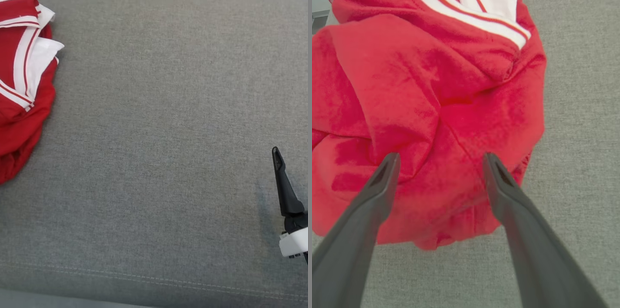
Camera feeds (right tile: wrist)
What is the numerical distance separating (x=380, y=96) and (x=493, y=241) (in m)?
0.129

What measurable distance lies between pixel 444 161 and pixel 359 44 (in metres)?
0.084

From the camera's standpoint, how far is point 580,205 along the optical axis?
0.166m

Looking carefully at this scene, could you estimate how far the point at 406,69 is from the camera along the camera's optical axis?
0.375 ft

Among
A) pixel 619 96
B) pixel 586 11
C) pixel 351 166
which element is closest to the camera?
pixel 351 166

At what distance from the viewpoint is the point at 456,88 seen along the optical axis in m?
0.137

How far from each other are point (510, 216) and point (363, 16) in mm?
156

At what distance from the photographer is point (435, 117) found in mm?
127

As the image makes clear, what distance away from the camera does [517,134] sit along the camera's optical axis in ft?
0.418

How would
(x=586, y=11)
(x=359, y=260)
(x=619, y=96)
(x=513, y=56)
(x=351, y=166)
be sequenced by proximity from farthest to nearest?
1. (x=586, y=11)
2. (x=619, y=96)
3. (x=513, y=56)
4. (x=351, y=166)
5. (x=359, y=260)

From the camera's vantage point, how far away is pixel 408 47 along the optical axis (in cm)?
11.3

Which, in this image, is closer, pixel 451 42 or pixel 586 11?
pixel 451 42

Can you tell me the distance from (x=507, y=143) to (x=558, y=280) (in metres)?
0.076

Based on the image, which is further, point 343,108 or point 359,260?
point 343,108

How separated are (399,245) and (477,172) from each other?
0.100 meters

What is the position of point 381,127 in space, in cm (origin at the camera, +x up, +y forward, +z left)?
(1.5, 11.1, 4.7)

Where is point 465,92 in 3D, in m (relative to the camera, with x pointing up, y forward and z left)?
(0.042, 0.141, 0.000)

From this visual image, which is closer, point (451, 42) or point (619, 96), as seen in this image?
point (451, 42)

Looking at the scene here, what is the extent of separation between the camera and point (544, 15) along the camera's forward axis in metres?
0.207

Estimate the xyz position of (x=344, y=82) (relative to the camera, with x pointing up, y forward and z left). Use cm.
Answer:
(4.6, 12.0, 7.6)

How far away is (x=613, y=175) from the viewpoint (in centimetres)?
17.0

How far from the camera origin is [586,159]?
6.78 inches

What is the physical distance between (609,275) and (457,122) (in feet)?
0.494
